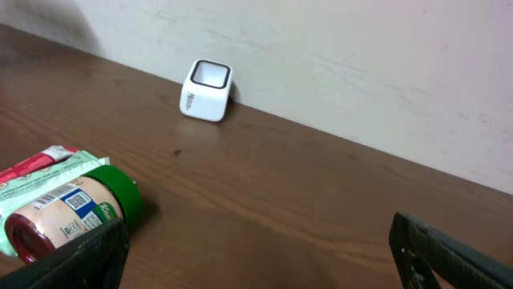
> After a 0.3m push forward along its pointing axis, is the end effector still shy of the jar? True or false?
False
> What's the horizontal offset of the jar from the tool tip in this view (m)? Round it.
0.13m to the left
